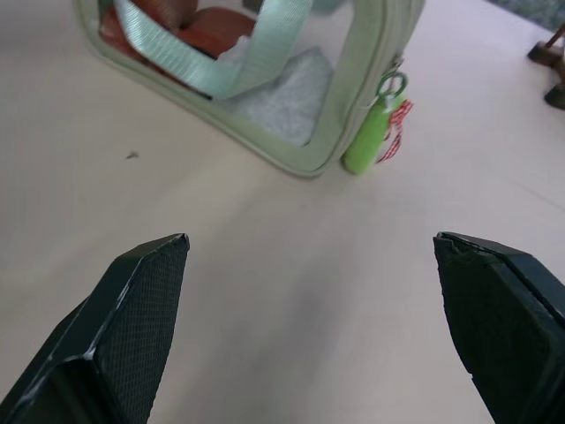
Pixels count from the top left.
How distant is the green plush keychain seen at (366, 137) from the spot at pixel (371, 208) in meters? Format: JSON
=> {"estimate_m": 0.052}
How distant is the spot at pixel (202, 111) from the spot at pixel (223, 76) in meters? Format: JSON
=> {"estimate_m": 0.043}
How distant is the spot at pixel (258, 219) from the spot at pixel (259, 79) in meters? Format: JSON
=> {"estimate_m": 0.097}
How distant is the spot at pixel (182, 107) from the spot at pixel (349, 155) in meters? Format: JSON
=> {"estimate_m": 0.141}
Please tell me the depth of the spot at pixel (259, 79) as seen from the camera. I need it in meters. Format: JSON
=> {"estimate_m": 0.240}
Find the distance between the spot at pixel (182, 107) and the camera. I need it in meters. Format: JSON
=> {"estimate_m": 0.284}
